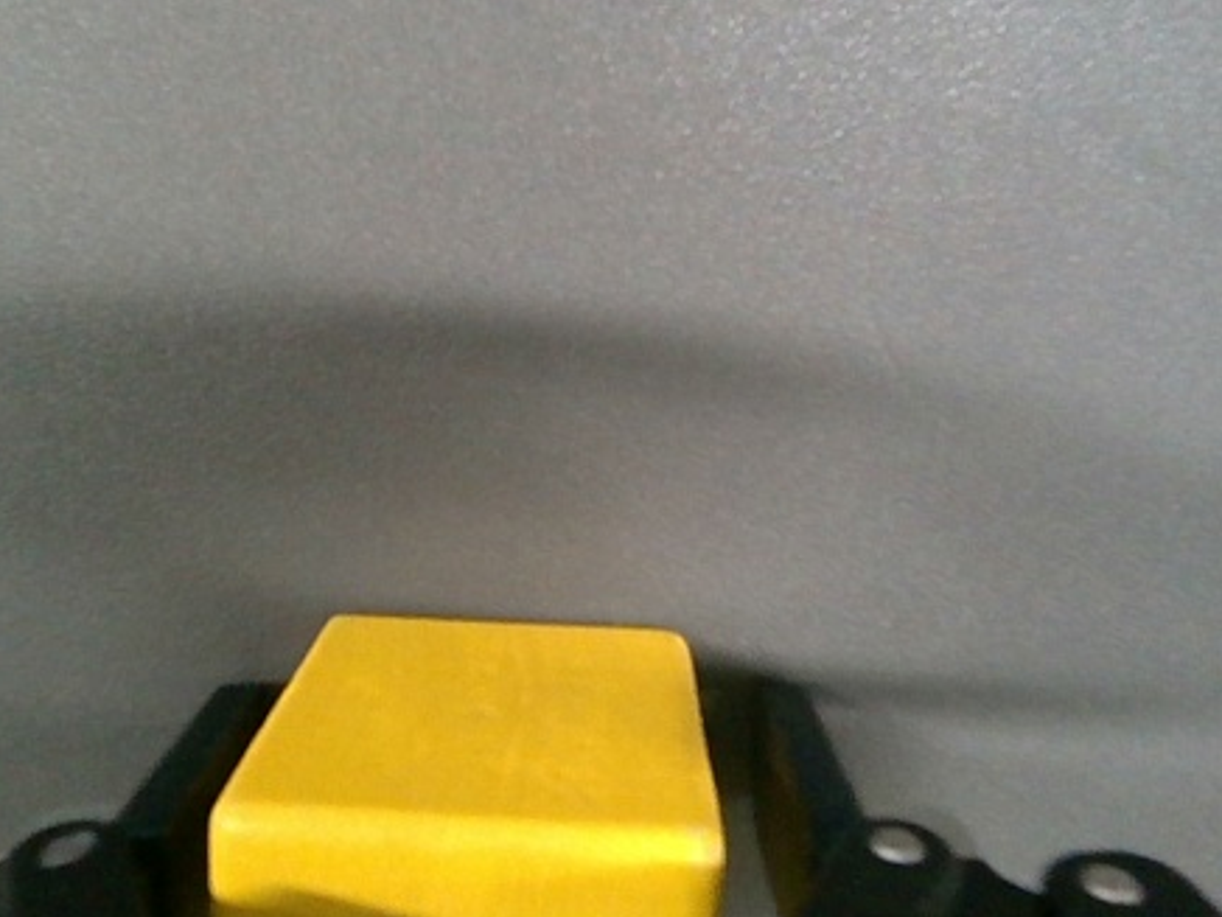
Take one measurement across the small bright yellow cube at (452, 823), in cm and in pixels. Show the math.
Physical size: about 4.9 cm
Endpoints: (211, 823), (721, 823)
Size in the image = 721 - 211 = 510 px
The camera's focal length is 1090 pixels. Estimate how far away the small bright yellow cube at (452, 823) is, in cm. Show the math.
Distance = focal length * physical size / size in the image = 1090 * 4.9 / 510 = 10.5 cm
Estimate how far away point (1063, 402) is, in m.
0.144
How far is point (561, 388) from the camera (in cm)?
14.4
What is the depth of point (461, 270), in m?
0.142
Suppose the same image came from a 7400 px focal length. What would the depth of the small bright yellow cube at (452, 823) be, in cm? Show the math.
Distance = focal length * physical size / size in the image = 7400 * 4.9 / 510 = 71.1 cm
